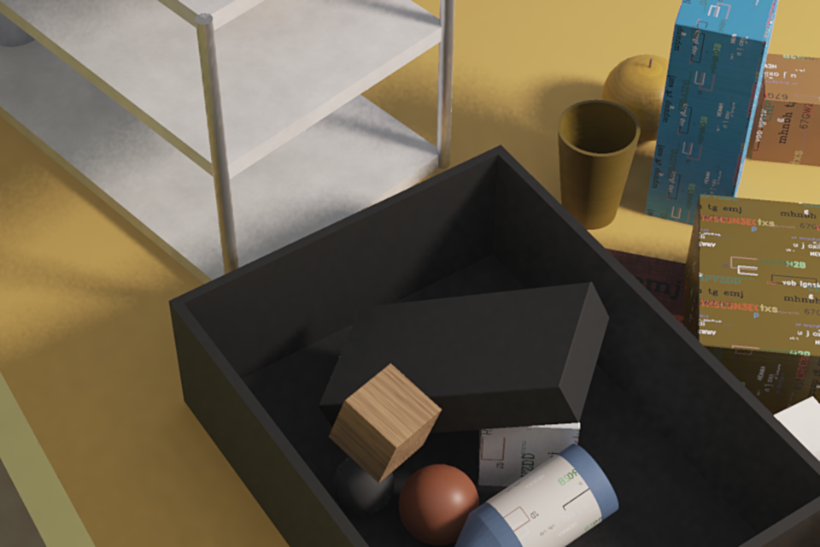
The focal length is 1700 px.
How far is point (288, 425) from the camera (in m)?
1.316
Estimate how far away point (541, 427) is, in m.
1.222
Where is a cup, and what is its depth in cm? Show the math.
Position in the image: (592, 173)
Edge pixels: (599, 100), (599, 228)
Size in the image = 228 − 100 = 128 px
Real size ≈ 11.1 cm
Distance from the camera = focal length × real size / size in the image = 1700 × 11.1 / 128 = 147.4 cm
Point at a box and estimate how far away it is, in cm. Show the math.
Position in the image: (708, 102)
Edge pixels: (663, 97), (753, 116)
Size in the image = √((753 − 663)² + (116 − 97)²) = 92 px
Real size ≈ 7.3 cm
Distance from the camera = focal length × real size / size in the image = 1700 × 7.3 / 92 = 134.9 cm
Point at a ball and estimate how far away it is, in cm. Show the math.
Position in the image: (437, 503)
Edge pixels: (415, 536), (457, 469)
Size in the image = √((457 − 415)² + (536 − 469)²) = 79 px
Real size ≈ 5.7 cm
Distance from the camera = focal length × real size / size in the image = 1700 × 5.7 / 79 = 122.7 cm
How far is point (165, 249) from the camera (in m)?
1.441
